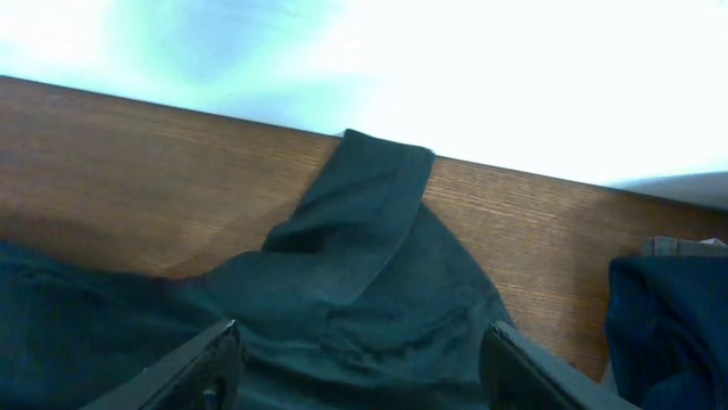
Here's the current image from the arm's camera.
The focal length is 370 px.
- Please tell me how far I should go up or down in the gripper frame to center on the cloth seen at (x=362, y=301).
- Shift 9.0 centimetres down.
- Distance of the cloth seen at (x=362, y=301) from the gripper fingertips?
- Close to 15.4 centimetres.
